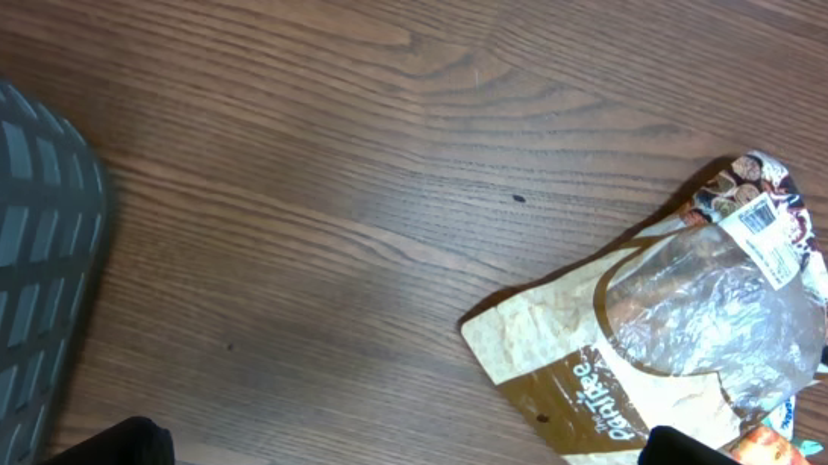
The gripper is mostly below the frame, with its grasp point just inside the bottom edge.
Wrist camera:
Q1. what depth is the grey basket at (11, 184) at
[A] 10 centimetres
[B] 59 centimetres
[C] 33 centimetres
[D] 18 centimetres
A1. D

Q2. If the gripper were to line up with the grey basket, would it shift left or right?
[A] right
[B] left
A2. B

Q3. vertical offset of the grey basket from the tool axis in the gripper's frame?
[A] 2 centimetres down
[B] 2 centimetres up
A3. B

